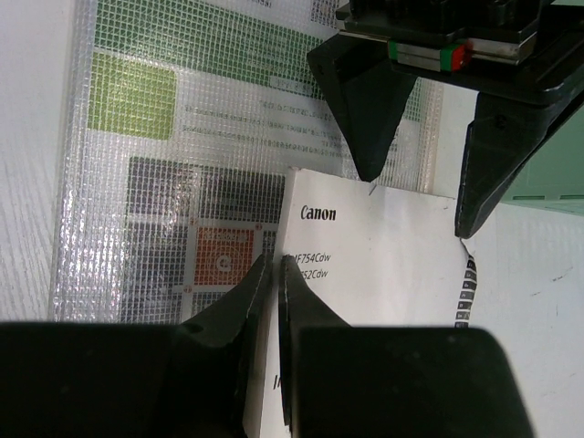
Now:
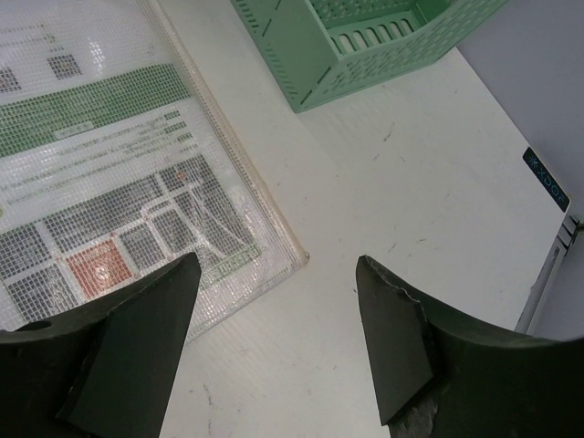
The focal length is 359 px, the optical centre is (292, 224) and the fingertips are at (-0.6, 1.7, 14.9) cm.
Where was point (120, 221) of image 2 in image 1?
[274, 216]
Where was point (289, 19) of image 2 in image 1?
out of view
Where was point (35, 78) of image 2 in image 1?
[289, 6]
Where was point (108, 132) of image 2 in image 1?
[320, 109]
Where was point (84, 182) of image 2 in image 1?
[265, 151]
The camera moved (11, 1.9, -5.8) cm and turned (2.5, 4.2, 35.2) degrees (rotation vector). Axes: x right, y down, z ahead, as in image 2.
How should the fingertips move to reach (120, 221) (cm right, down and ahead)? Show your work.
In image 1: (274, 216)
Lens distortion: small
Without the rotation = (274, 216) rotated by (-2.5, -4.2, -35.2) degrees = (252, 251)
Shift in x = 252 - 120 = 132 px
Pixels from centre = 252 - 292 = -40 px
Depth = (focal length · move right - pixels from centre · move ahead) / shift = (359 · 11 - (-40) · (-5.8)) / 132 = (3949 - 232) / 132 = 3717 / 132 = 28.2 cm
Right of the camera = (x - centre x) · depth / focal length = (120 - 292) · 28.2 / 359 = -13.5 cm
Down from the camera = (y - centre y) · depth / focal length = (221 - 224) · 28.2 / 359 = -0.2 cm
From the fingertips = (right, down, depth) - fingertips = (-13.5, -0.2, 28.2) - (-0.6, 1.7, 14.9) = (-12.9, -1.9, 13.3) cm
Is that point where the fingertips would close? no
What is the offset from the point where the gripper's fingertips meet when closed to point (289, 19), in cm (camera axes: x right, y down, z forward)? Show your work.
In image 1: out of view, so can't triangulate
Depth ≈ 31.1 cm
Right of the camera ≈ -0.2 cm
Down from the camera ≈ -17.9 cm
From the fingertips = (right, down, depth) - fingertips = (-0.2, -17.9, 31.1) - (-0.6, 1.7, 14.9) = (0.4, -19.6, 16.2) cm
Is that point where the fingertips would close? no
